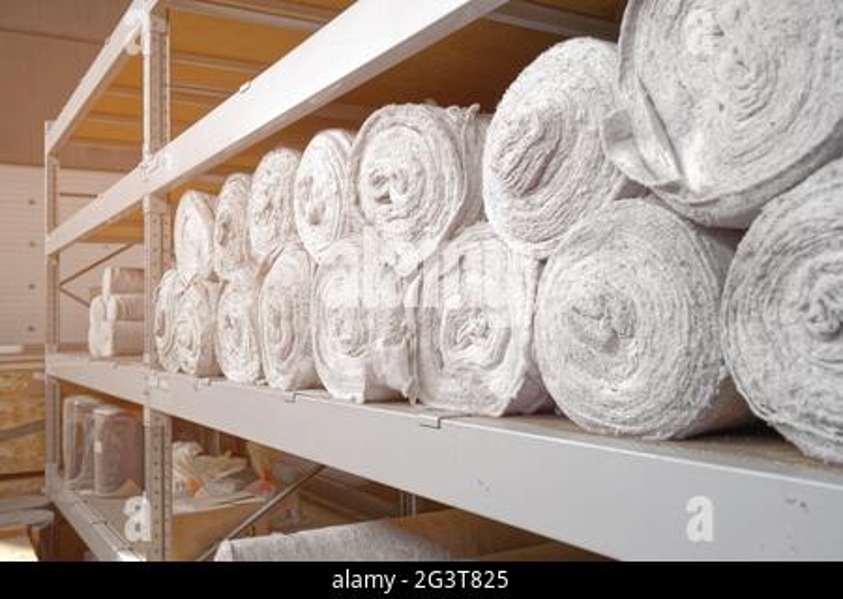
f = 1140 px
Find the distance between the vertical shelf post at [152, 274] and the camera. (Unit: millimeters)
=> Approximately 3796 millimeters.
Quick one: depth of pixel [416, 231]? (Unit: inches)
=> The depth is 102.9 inches.
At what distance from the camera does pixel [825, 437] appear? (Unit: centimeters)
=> About 203.5 centimeters.
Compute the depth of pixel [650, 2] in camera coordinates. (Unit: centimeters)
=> I'd estimate 219.9 centimeters.
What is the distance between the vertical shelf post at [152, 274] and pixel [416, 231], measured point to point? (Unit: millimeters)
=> 1481 millimeters
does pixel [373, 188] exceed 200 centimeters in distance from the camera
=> yes
